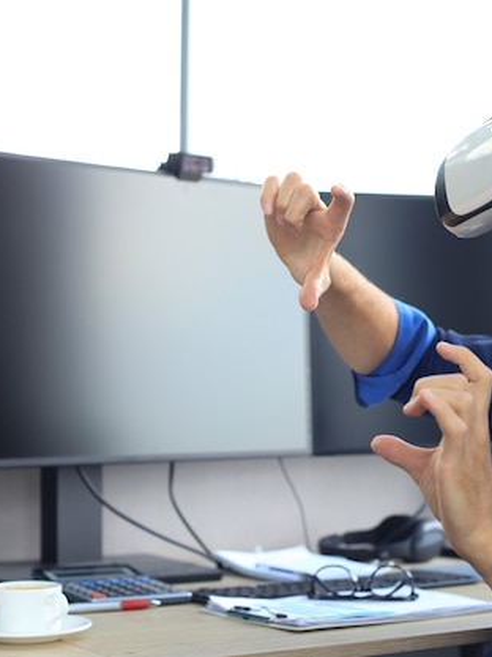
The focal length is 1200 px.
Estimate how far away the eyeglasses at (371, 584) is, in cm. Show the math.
Edges: (308, 579), (415, 581)
Physical size across the line of sight ≈ 13.7 cm
Size in pixels = √((415 - 308)² + (581 - 579)²) = 107 px
Distance from the camera = focal length · physical size / size in pixels = 1200 · 13.7 / 107 = 153.6 cm
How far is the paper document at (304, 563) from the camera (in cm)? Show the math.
Edges: (235, 572), (373, 564)
Physical size across the line of sight ≈ 20.0 cm
Size in pixels = √((373 - 235)² + (572 - 564)²) = 138 px
Distance from the camera = focal length · physical size / size in pixels = 1200 · 20.0 / 138 = 173.9 cm
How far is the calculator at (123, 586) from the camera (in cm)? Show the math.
Edges: (35, 570), (191, 597)
Physical size across the line of sight ≈ 19.9 cm
Size in pixels = √((191 - 35)² + (597 - 570)²) = 158 px
Distance from the camera = focal length · physical size / size in pixels = 1200 · 19.9 / 158 = 151.1 cm
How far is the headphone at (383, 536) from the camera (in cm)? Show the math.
Edges: (319, 540), (446, 542)
Physical size across the line of sight ≈ 19.7 cm
Size in pixels = √((446 - 319)² + (542 - 540)²) = 127 px
Distance from the camera = focal length · physical size / size in pixels = 1200 · 19.7 / 127 = 186.1 cm
